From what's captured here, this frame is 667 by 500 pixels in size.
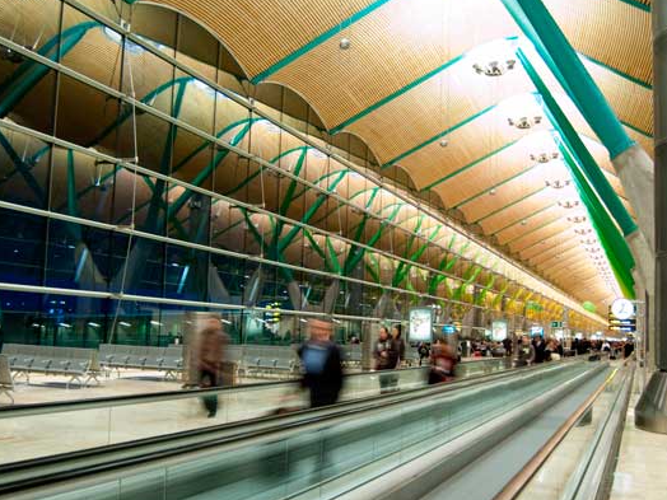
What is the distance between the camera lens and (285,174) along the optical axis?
25.9 metres

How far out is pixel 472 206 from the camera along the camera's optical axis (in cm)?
4735

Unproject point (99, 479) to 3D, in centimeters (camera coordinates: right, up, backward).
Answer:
(-130, -127, -407)

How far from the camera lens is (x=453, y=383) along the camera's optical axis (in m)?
12.8

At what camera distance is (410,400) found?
9.94 meters

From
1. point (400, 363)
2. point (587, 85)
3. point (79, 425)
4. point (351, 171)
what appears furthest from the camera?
point (351, 171)

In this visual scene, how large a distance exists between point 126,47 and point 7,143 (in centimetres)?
483

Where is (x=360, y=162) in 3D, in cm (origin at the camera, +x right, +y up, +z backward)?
(120, 385, -3243)

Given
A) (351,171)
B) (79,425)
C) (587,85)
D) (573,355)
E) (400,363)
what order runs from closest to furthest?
(79,425), (587,85), (400,363), (351,171), (573,355)

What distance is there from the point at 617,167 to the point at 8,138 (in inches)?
576

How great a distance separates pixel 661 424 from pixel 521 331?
51.8 meters

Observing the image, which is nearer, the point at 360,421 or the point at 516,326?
the point at 360,421

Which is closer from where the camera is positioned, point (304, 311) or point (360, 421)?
point (360, 421)

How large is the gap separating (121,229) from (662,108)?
12250 millimetres

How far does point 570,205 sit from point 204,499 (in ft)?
197

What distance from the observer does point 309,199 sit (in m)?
27.5

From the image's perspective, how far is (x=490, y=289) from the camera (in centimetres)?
5438

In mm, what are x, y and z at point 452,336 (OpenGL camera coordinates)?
(6536, -4757, -40519)

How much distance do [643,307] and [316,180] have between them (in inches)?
788

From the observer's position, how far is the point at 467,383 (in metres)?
13.4

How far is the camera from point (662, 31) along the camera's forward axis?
1383cm

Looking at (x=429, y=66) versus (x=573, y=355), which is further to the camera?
(x=573, y=355)

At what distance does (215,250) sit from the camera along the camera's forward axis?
21576 millimetres
